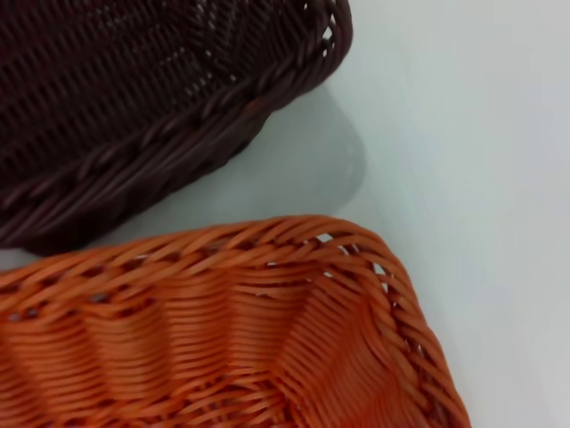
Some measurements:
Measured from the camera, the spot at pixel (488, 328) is 28.8 cm away.
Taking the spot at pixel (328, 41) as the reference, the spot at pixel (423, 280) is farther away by 7.3 cm.
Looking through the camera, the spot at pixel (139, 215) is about 27.6 cm away.
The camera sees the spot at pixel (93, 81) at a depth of 29.3 cm.
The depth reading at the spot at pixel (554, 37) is 39.7 cm.
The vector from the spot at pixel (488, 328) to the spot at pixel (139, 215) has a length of 19.2 cm.
